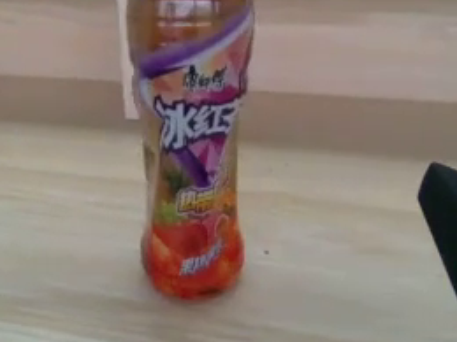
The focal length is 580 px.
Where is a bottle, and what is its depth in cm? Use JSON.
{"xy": [190, 14], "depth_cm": 24.7}
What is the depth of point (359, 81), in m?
0.566
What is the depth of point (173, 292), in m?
0.335
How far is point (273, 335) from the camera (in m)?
0.306
